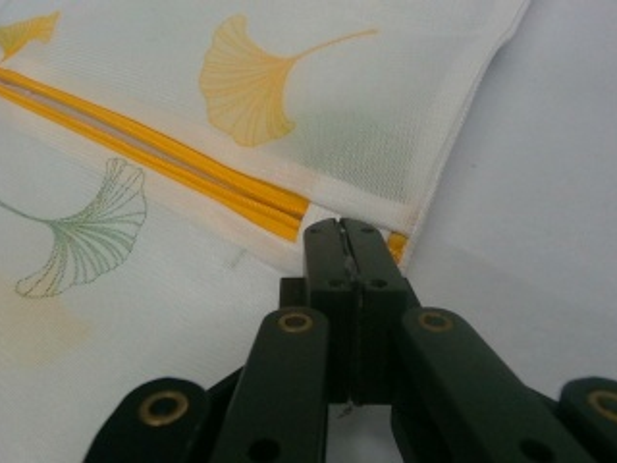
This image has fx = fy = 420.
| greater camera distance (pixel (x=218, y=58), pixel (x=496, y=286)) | Pixel (x=218, y=58) |
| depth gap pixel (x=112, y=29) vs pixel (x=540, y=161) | 64 millimeters |
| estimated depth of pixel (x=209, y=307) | 103 millimeters |
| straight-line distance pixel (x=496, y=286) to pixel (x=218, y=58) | 119 millimeters |
